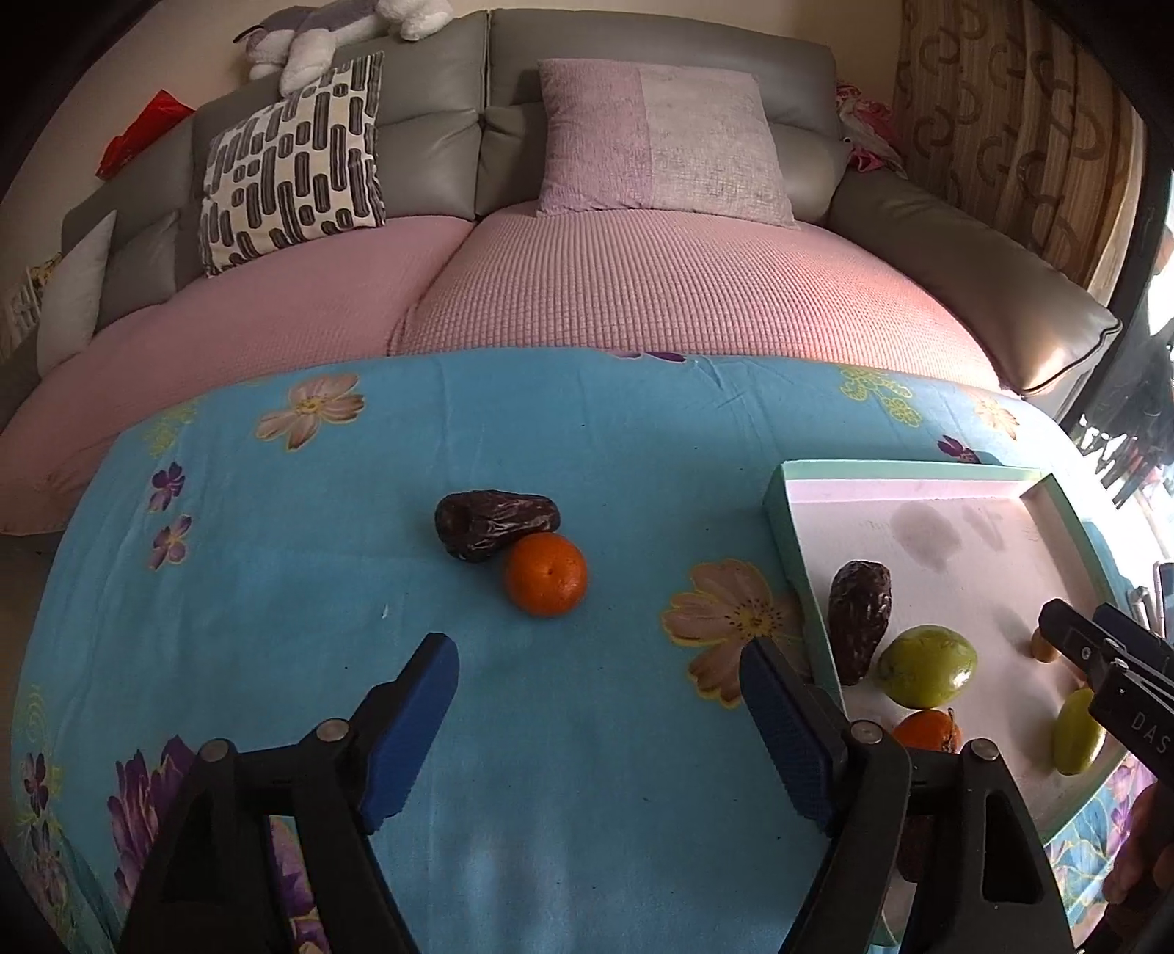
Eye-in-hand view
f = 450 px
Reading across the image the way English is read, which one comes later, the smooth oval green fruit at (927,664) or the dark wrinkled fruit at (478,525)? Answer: the smooth oval green fruit
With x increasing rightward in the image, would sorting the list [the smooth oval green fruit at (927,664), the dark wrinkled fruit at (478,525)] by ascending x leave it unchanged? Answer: no
